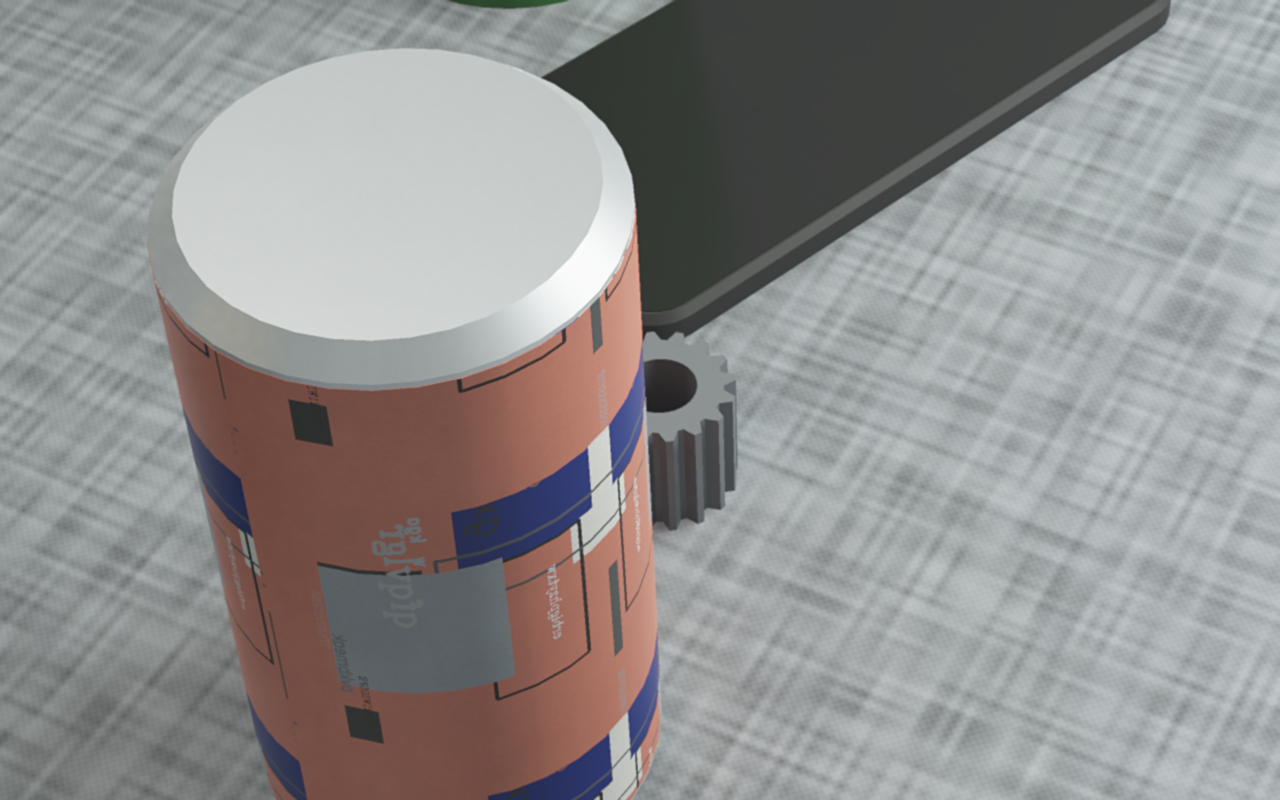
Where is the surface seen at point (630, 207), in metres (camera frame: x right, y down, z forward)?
(-0.001, -0.026, 0.384)

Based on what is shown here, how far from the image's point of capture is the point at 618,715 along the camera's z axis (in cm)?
43.8

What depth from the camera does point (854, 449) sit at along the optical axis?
1.682ft

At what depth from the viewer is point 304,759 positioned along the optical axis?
17.10 inches

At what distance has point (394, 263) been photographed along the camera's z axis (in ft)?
1.225

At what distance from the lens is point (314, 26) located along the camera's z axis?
23.66 inches

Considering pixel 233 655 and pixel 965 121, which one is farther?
pixel 965 121

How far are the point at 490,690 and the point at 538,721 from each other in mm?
13

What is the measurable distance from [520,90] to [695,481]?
11.6 cm

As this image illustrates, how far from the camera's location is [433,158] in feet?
1.271

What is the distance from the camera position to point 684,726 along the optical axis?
0.472 metres

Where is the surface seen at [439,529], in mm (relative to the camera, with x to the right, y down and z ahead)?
(-27, 17, 385)

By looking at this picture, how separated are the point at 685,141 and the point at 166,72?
114 millimetres

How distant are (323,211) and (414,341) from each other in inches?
1.10

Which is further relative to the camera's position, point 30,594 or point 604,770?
point 30,594

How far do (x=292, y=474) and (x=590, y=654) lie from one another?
62 mm

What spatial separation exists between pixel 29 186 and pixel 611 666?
0.202m

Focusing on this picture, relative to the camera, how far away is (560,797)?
43.8cm

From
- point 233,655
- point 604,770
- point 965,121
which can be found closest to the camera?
point 604,770

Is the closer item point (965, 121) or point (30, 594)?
point (30, 594)

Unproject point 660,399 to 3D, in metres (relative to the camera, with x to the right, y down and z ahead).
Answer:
(0.004, 0.000, 0.505)

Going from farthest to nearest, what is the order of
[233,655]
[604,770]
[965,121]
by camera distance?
[965,121] > [233,655] > [604,770]

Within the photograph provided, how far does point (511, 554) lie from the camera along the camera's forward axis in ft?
1.291
